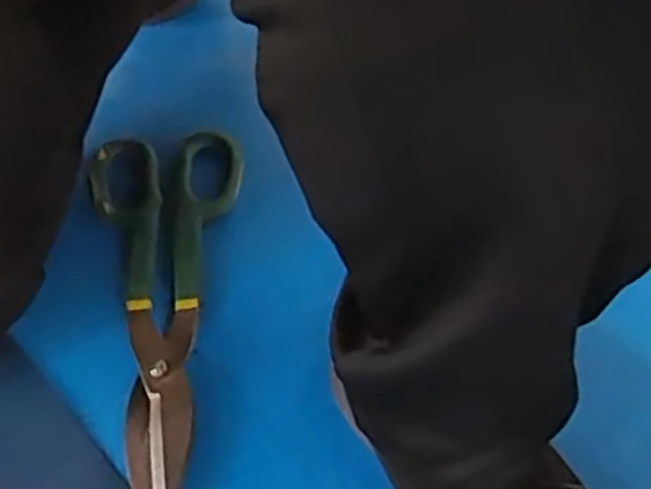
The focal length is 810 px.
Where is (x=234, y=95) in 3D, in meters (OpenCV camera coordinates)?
(-0.082, -0.135, 0.736)

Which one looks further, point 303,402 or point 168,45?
point 168,45

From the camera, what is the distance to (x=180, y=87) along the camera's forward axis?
731 mm

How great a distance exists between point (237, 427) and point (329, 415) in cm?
5.9

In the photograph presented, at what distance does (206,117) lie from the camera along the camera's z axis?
733mm

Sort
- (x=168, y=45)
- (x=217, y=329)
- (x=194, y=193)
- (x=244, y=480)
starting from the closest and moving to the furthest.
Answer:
1. (x=244, y=480)
2. (x=217, y=329)
3. (x=194, y=193)
4. (x=168, y=45)

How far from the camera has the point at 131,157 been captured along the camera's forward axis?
2.046 feet

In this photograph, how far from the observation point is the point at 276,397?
0.53 m

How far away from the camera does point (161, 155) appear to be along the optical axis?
630 millimetres

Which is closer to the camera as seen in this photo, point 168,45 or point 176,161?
point 176,161

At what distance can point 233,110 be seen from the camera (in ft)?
2.42

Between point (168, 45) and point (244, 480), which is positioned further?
point (168, 45)

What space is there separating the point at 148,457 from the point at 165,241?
0.16 m

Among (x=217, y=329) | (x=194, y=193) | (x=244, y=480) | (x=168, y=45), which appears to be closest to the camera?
(x=244, y=480)

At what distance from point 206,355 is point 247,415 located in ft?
0.16

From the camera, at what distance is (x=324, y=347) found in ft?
1.79

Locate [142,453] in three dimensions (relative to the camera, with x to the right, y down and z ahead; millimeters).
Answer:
(-111, 126, 494)

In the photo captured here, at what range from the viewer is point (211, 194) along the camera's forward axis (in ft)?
2.00

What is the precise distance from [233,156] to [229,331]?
14.9cm

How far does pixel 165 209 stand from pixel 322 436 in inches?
8.13

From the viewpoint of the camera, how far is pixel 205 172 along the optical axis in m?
0.62

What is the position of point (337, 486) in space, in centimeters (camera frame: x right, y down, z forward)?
(0.8, 14.9, 49.6)

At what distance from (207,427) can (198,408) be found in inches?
0.55
